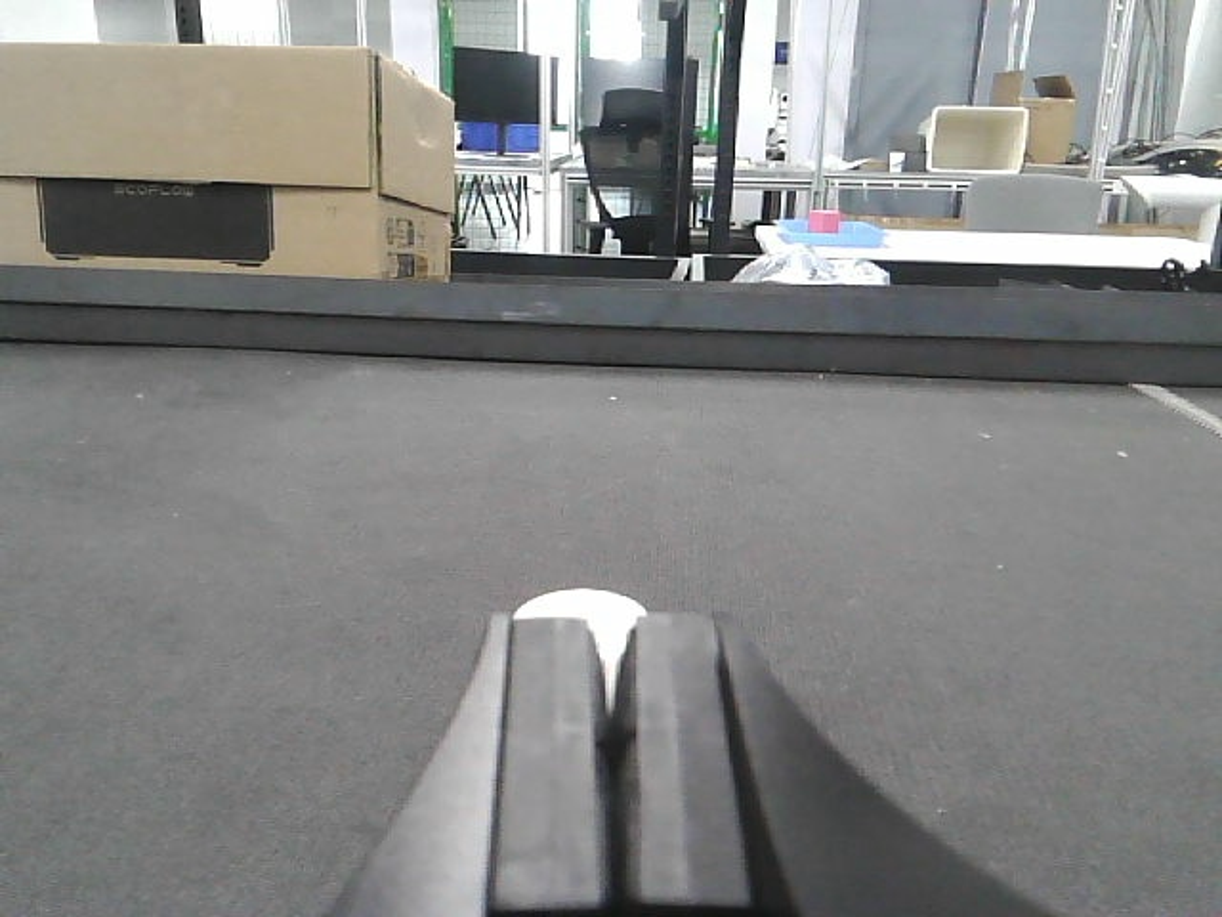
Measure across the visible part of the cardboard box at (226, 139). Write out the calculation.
Real size ≈ 21.2 cm
Opposite edges: (224, 271), (228, 47)
Apparent size = sqrt((228 - 224)^2 + (271 - 47)^2) = 224 px
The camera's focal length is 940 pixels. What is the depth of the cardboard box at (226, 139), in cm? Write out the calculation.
Depth = focal length * real size / apparent size = 940 * 21.2 / 224 = 89.0 cm
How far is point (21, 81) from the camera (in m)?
0.923
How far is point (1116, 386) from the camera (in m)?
0.870
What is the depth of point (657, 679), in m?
0.097
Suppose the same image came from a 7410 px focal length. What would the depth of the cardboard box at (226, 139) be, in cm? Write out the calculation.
Depth = focal length * real size / apparent size = 7410 * 21.2 / 224 = 701.3 cm
